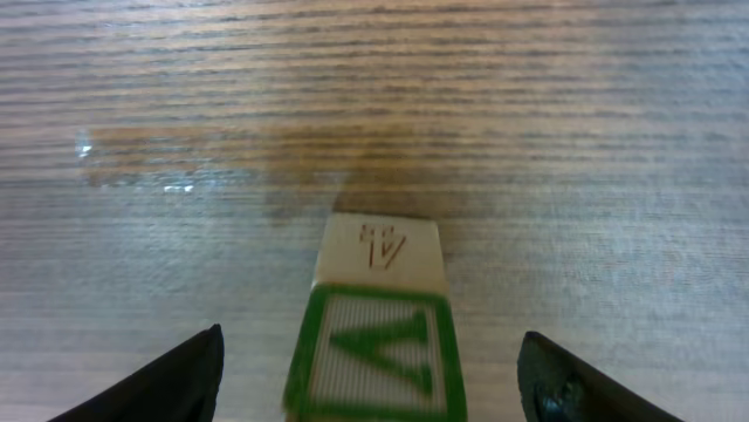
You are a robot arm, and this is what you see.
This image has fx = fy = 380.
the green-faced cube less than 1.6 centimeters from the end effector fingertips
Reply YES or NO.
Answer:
NO
